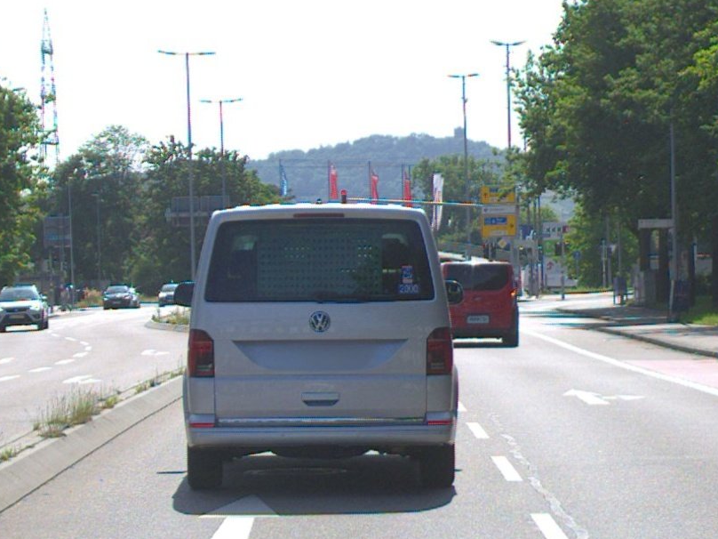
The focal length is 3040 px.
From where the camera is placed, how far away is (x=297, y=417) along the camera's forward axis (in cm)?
1957

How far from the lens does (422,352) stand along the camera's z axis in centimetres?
1963

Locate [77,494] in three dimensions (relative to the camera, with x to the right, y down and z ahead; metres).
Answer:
(-1.87, 1.49, 20.23)

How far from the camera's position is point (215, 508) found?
1931 centimetres

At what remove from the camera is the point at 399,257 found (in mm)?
19700

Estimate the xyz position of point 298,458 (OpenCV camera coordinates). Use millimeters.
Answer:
(-394, 1213, 19715)

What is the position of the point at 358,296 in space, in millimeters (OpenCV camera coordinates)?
(-1, 174, 19600)

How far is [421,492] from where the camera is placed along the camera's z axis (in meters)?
20.2

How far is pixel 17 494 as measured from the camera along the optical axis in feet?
62.7

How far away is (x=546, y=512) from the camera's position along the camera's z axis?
1850cm

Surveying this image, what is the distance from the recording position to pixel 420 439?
1953cm

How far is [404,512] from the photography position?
18.6 metres
